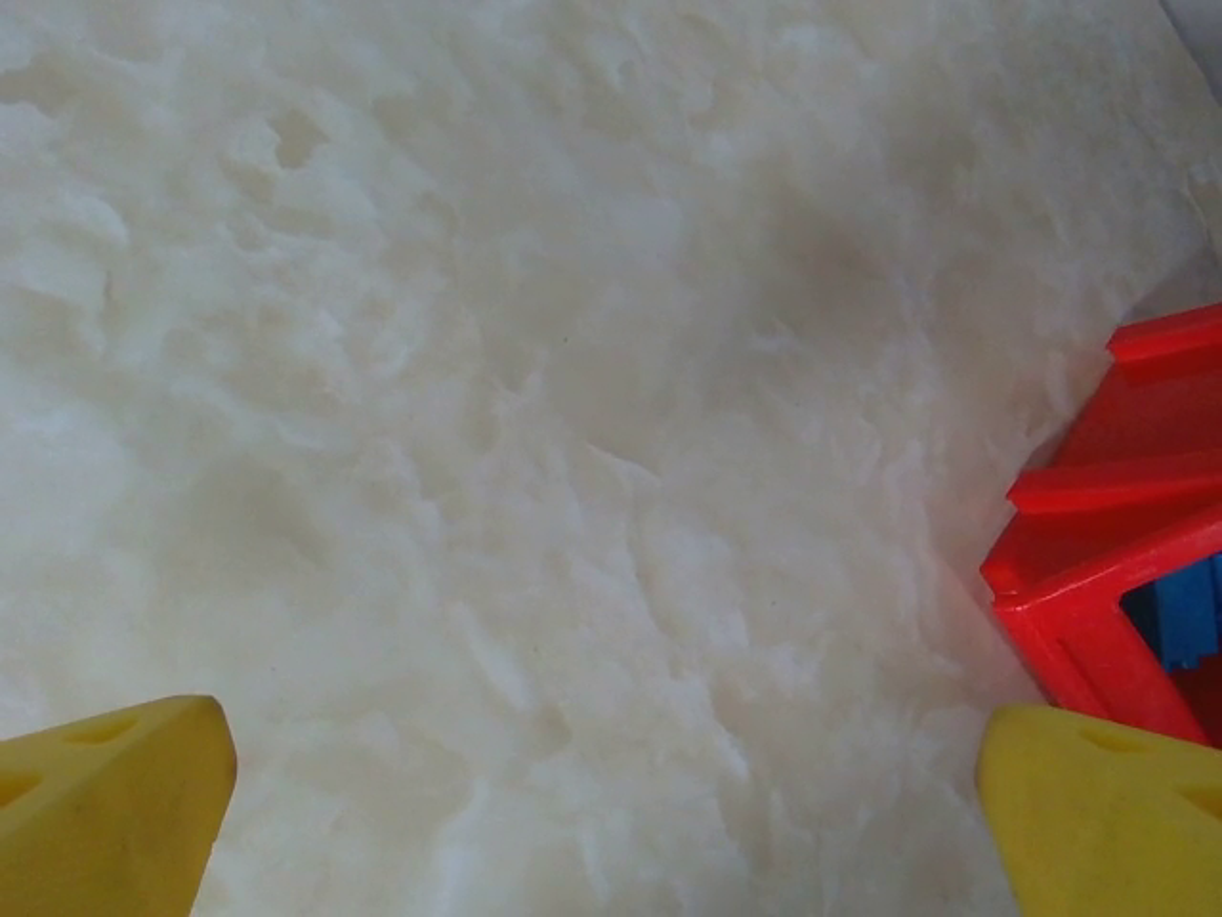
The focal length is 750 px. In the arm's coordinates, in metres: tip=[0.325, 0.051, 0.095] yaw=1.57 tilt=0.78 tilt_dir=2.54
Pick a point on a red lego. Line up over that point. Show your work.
Red lego: at (1117, 520)
Going straight down, the gripper lands at: (420, 672)
Error right in the picture ≈ 0.191 m
Error up in the picture ≈ 0.038 m
Picture right, in the arm's axes = (cos(yaw), sin(yaw)) = (cos(1.57), sin(1.57)) = (0.001, 1.000)
Picture up, in the arm's axes = (-sin(yaw), cos(yaw)) = (-1.000, 0.001)
Move = error right × picture right + error up × picture up = 0.191 × (0.001, 1.000) + 0.038 × (-1.000, 0.001) = (-0.038, 0.191) m
New position = tip + move = (0.325, 0.051) + (-0.038, 0.191) = (0.287, 0.242) m
Distance to move = √((-0.038)² + 0.191²) = 0.195 m
Already lined up (within 0.02 m)? 0.195 ≥ 0.02, so no
